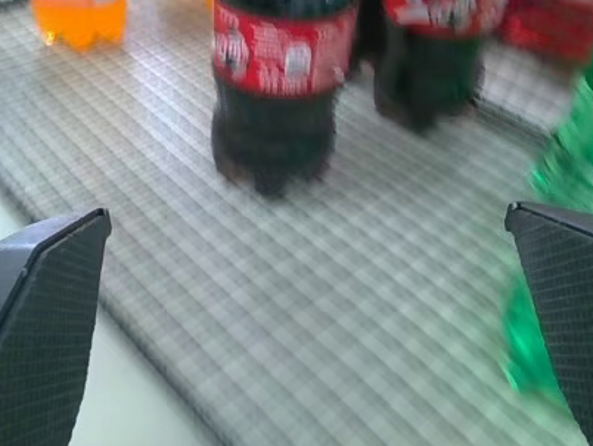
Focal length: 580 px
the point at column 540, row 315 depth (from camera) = 9.8 cm
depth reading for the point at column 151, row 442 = 19.9 cm
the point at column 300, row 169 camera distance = 29.6 cm
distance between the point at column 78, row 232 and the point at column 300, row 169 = 21.6 cm
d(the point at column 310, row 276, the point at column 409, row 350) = 5.2 cm
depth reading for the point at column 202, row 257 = 26.3 cm
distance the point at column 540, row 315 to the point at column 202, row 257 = 18.4 cm
